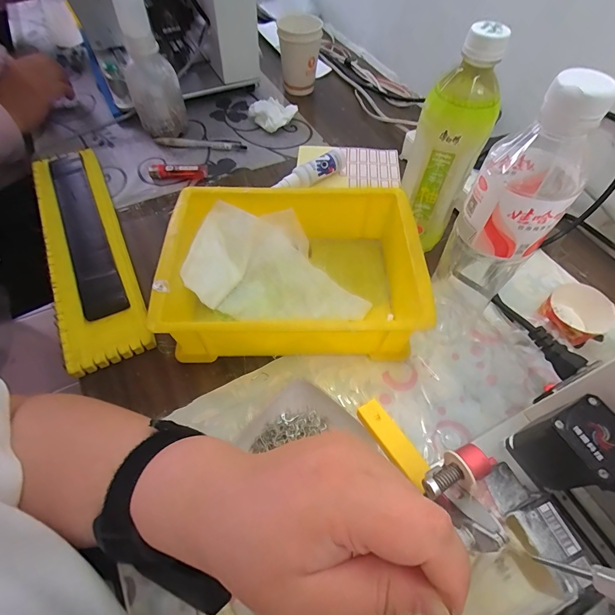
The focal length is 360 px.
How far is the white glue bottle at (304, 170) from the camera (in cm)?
48.9
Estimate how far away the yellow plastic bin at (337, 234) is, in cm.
36.6
